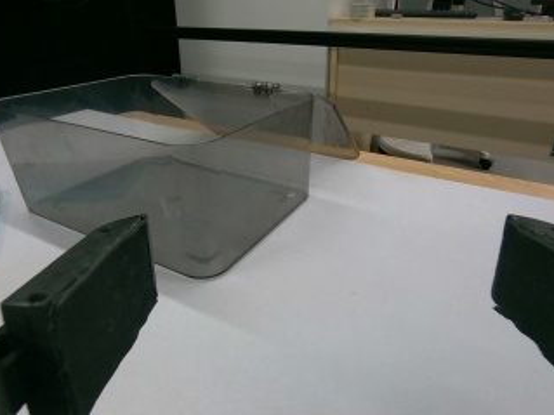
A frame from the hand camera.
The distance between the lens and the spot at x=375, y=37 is 41.1 inches.
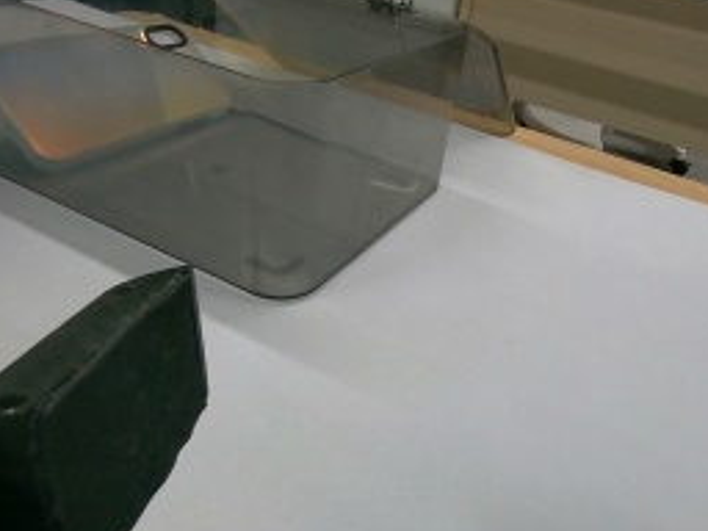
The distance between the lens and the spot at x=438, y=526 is 7.2 inches.
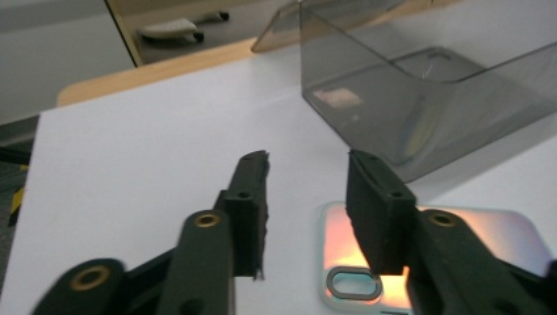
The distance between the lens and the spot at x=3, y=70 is 43.1 inches.
